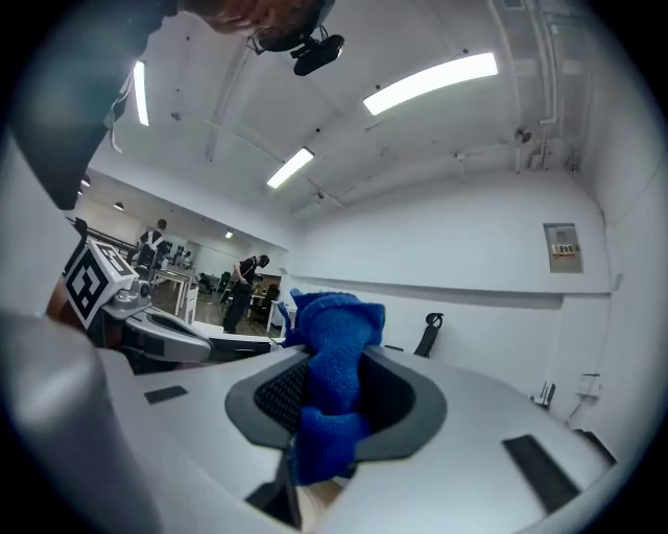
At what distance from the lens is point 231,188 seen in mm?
3133

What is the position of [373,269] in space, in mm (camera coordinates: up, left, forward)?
(-36, -566, 2399)

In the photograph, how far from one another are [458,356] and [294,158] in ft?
10.67

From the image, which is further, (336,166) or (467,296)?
(336,166)

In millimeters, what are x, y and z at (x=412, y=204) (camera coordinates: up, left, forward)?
(941, -1148, 2149)

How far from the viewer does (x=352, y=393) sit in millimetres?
77

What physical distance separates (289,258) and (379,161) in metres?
3.38

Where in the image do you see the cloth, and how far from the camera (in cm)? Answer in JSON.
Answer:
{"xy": [332, 382], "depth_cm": 7.8}

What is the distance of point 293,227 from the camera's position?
14.061ft

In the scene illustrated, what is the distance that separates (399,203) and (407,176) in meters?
0.44

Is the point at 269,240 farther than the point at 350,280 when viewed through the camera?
Yes

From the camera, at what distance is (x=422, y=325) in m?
1.73

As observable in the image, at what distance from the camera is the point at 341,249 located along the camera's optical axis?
3028 mm

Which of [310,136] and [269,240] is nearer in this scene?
[310,136]

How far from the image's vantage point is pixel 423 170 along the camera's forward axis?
188.4 cm

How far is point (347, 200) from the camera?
309.3 cm

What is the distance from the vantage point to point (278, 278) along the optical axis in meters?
4.64

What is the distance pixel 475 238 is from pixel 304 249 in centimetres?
354.7
